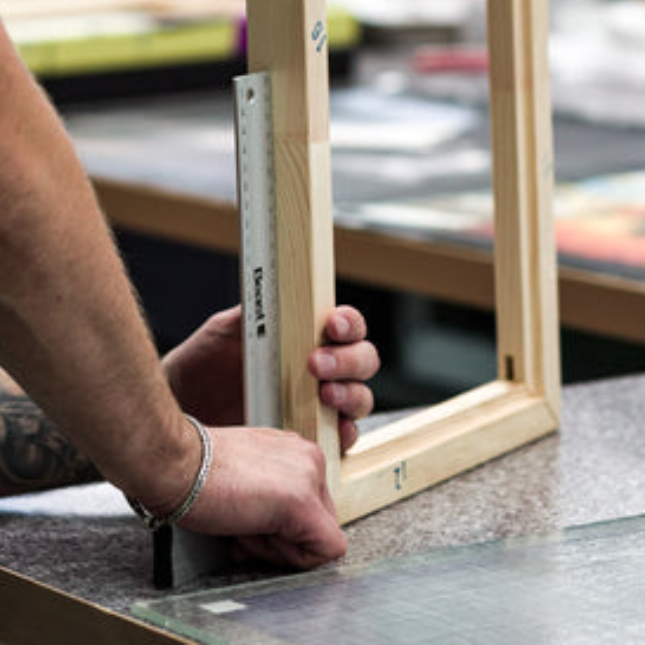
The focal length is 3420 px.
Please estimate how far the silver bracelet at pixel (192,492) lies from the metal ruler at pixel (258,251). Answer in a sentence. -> The segment joining the silver bracelet at pixel (192,492) and the metal ruler at pixel (258,251) has a length of 0.16 meters.
